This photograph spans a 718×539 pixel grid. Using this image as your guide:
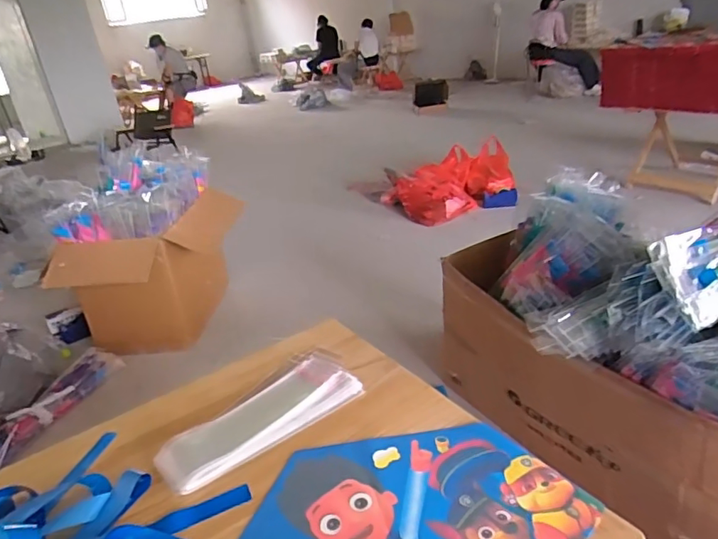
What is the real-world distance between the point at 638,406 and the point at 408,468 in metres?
0.528

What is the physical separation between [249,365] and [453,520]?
58.0 centimetres

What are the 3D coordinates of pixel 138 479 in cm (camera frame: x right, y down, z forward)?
(-35.5, 33.9, 85.6)

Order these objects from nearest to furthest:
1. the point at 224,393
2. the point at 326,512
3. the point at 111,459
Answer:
the point at 326,512 → the point at 111,459 → the point at 224,393

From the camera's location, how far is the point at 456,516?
744 millimetres

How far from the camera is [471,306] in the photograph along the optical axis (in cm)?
147.3

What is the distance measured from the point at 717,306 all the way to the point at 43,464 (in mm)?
1201

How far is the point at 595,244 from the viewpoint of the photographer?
1186 mm

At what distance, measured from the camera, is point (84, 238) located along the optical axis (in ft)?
6.153

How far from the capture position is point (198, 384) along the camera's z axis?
112.7 cm

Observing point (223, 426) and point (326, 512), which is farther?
point (223, 426)

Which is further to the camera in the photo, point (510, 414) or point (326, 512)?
point (510, 414)

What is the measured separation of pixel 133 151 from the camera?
210.7cm

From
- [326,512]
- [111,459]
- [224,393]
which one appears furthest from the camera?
[224,393]

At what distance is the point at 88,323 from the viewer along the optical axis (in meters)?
2.056

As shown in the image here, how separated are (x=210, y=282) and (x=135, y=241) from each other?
1.518 feet

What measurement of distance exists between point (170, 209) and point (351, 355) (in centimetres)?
115.1

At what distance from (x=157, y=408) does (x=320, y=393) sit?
338mm

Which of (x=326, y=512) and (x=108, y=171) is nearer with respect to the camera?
(x=326, y=512)

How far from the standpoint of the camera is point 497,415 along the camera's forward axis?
155.9cm

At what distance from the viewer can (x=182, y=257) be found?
6.829 feet

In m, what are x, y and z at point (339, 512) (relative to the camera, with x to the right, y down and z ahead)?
(-0.028, 0.353, 0.772)

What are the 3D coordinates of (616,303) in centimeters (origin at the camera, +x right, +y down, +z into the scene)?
(48.7, 6.5, 100.2)
